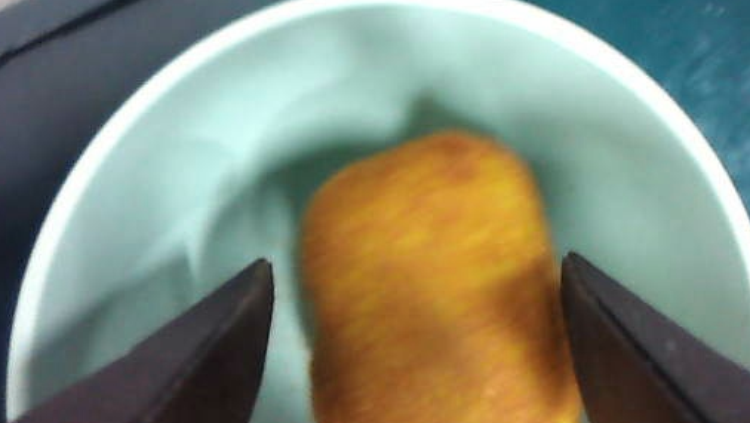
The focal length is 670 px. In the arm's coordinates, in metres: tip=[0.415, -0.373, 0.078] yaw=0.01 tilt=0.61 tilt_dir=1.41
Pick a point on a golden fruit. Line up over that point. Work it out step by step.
Golden fruit: at (436, 299)
Going straight down, the gripper lands at: (425, 275)
Offset right in the picture ~ 0.001 m
Offset up in the picture ~ -0.004 m
Picture right, in the arm's axes = (cos(yaw), sin(yaw)) = (cos(0.01), sin(0.01)) = (1.000, 0.010)
Picture up, in the arm's axes = (-sin(yaw), cos(yaw)) = (-0.010, 1.000)
Move = offset right * picture right + offset up * picture up = 0.001 * (1.000, 0.010) + (-0.004) * (-0.010, 1.000) = (0.001, -0.004) m
New position = tip + move = (0.415, -0.373) + (0.001, -0.004) = (0.416, -0.377) m
Length of the move = sqrt(0.001**2 + (-0.004)**2) = 0.004 m
Lined up already (within 0.02 m)? 0.004 < 0.02, so yes
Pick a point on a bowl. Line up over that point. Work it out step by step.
Bowl: at (380, 76)
Going straight down, the gripper lands at: (425, 275)
Offset right in the picture ~ -0.008 m
Offset up in the picture ~ 0.042 m
Picture right, in the arm's axes = (cos(yaw), sin(yaw)) = (cos(0.01), sin(0.01)) = (1.000, 0.010)
Picture up, in the arm's axes = (-sin(yaw), cos(yaw)) = (-0.010, 1.000)
Move = offset right * picture right + offset up * picture up = -0.008 * (1.000, 0.010) + 0.042 * (-0.010, 1.000) = (-0.008, 0.042) m
New position = tip + move = (0.415, -0.373) + (-0.008, 0.042) = (0.407, -0.331) m
Length of the move = sqrt((-0.008)**2 + 0.042**2) = 0.043 m
Lined up already (within 0.02 m)? 0.043 >= 0.02, so no
